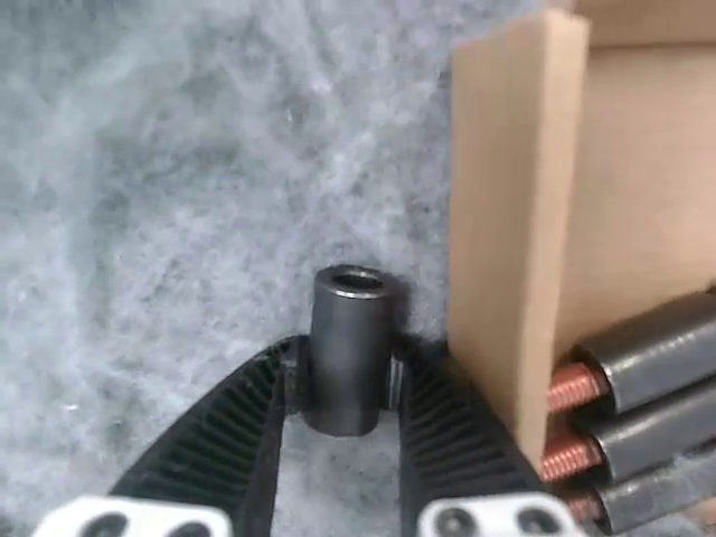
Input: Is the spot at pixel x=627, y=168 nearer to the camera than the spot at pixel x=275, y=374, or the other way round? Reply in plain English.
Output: Of the spot at pixel x=275, y=374 and the spot at pixel x=627, y=168, the shallower in depth is the spot at pixel x=275, y=374.
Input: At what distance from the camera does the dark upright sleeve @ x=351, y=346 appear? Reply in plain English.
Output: Looking through the camera, the dark upright sleeve @ x=351, y=346 is about 10.9 centimetres away.
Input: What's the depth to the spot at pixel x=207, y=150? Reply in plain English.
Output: Looking through the camera, the spot at pixel x=207, y=150 is about 11.2 centimetres away.
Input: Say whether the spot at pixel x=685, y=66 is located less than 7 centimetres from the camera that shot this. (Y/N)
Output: N.
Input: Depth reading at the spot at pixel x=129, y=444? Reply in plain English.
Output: The depth of the spot at pixel x=129, y=444 is 12.9 centimetres.
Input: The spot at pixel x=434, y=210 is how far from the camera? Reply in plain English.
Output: The spot at pixel x=434, y=210 lies at roughly 12.4 centimetres from the camera.
